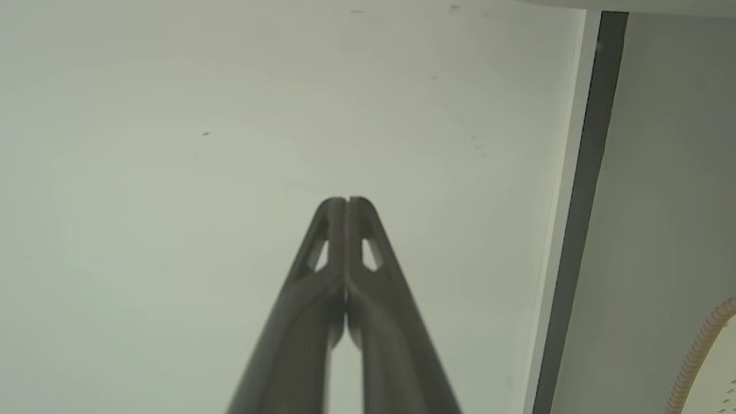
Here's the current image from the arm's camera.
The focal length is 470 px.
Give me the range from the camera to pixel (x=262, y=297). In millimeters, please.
Looks like 737 mm.
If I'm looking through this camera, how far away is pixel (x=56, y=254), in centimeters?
Pixel (x=56, y=254) sits about 67.8 cm away.
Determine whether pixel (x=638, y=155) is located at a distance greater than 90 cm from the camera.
no
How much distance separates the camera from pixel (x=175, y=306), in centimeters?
That's 74.7 cm.
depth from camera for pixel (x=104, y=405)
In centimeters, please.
Estimated at 82.5 cm.
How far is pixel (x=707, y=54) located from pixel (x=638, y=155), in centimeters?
They're about 16.5 cm apart.
